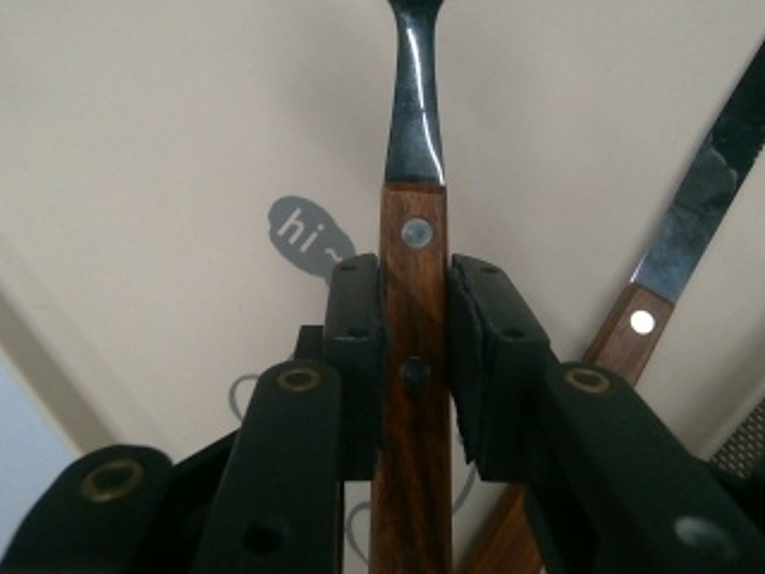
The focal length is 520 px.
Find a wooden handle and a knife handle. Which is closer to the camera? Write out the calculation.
Wooden handle: at (409, 529), depth ≈ 8.7 cm
Knife handle: at (620, 350), depth ≈ 13.2 cm
Depths: 8.7 < 13.2
Closer to the camera: wooden handle
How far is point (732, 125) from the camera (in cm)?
15.1
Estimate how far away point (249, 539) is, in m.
0.047
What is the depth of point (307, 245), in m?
0.155
